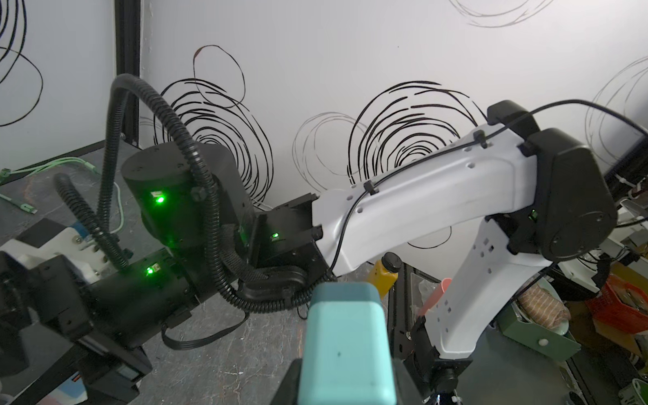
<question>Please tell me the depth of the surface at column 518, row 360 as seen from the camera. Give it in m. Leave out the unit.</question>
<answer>0.603</answer>
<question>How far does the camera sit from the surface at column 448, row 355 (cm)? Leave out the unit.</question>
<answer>35.9</answer>
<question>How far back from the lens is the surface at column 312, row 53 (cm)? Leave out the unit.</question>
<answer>55.9</answer>
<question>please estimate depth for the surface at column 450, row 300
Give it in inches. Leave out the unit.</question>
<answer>13.3</answer>
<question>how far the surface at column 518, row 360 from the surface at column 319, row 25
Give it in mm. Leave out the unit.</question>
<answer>824</answer>
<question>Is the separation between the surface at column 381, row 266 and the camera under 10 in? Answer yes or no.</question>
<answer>no</answer>
